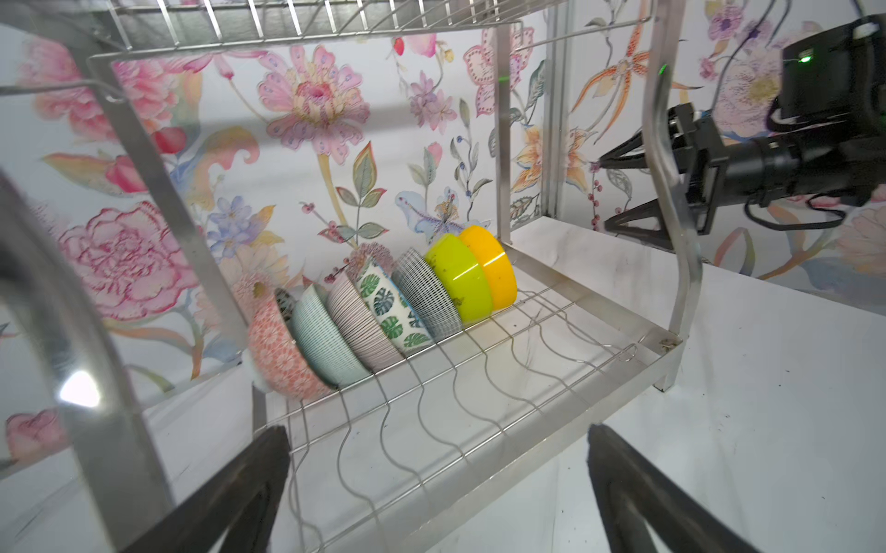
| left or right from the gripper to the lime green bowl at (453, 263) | right |
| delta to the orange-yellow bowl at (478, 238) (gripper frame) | 51 millimeters to the right, 47 millimeters down and 282 millimeters forward |
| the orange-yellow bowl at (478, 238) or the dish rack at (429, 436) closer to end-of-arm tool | the dish rack |
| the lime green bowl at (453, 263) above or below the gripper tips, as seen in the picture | above |
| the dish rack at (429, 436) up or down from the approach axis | down |
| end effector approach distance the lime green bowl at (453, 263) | 251 millimeters |
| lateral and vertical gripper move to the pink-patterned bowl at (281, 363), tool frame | 136 millimeters to the left and 106 millimeters down |
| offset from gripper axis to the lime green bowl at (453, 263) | 21 millimeters to the right and 63 millimeters down |
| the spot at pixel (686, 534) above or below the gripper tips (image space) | below |
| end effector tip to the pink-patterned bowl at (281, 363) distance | 229 millimeters |
